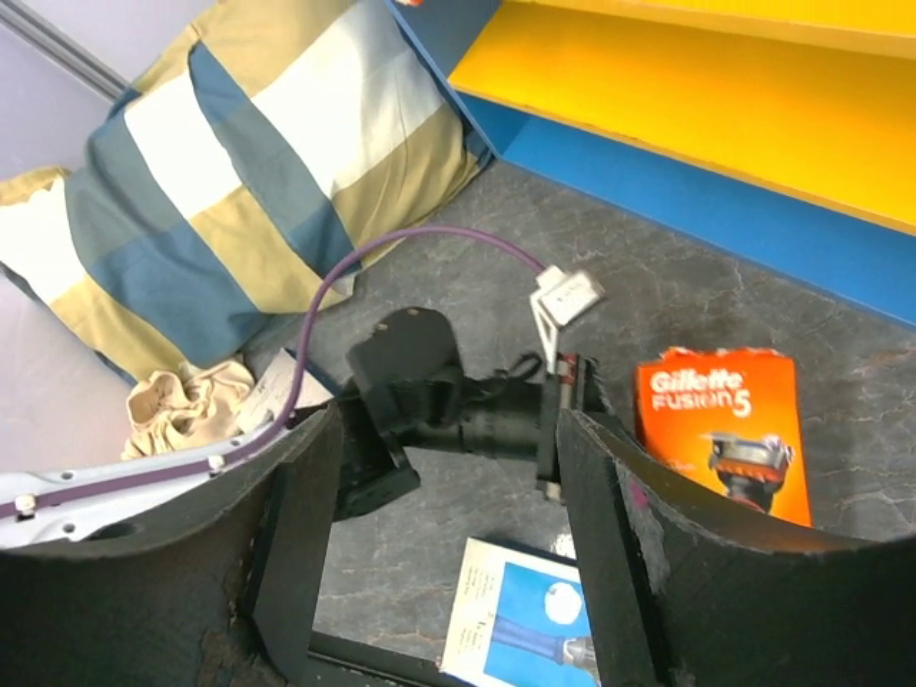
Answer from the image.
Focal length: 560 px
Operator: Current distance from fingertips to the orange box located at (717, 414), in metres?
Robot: 0.283 metres
